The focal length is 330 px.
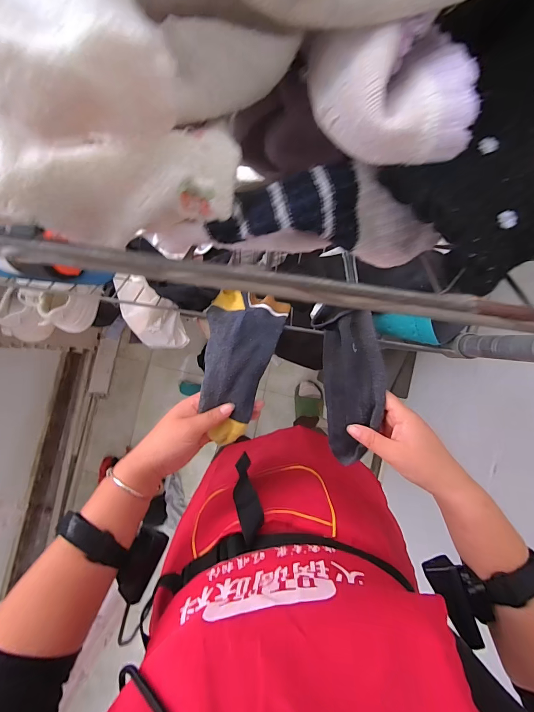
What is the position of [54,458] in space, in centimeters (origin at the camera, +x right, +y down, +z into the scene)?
(-85.8, 40.7, 132.7)

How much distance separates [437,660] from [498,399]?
0.681 metres

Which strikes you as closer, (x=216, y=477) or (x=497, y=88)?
(x=497, y=88)

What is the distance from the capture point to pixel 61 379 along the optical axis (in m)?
1.274

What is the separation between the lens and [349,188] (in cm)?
11.0

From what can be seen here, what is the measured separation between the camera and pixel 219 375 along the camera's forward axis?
1.368 feet

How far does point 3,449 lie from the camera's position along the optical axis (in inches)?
41.91

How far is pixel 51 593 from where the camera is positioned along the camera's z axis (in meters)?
0.323

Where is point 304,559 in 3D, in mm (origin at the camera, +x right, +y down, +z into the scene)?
(37, 204, 348)

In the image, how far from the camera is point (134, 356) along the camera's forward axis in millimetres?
1417

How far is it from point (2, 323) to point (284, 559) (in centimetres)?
66.7

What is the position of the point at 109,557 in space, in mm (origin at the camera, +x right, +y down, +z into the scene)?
(-164, 207, 349)

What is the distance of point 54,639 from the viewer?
1.039ft

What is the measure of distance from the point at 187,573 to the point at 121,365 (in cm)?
115.9

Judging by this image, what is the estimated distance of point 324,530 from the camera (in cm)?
41.4

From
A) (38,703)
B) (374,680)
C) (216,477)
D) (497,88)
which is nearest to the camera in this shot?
(497,88)

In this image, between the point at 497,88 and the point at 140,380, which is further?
the point at 140,380

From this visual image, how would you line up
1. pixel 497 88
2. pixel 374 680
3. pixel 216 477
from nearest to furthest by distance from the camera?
pixel 497 88 → pixel 374 680 → pixel 216 477

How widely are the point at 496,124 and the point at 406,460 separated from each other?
1.119ft

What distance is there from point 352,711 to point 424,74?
0.938 feet

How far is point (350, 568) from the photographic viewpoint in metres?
0.343

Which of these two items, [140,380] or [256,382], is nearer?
[256,382]

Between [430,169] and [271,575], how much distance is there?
0.362 meters
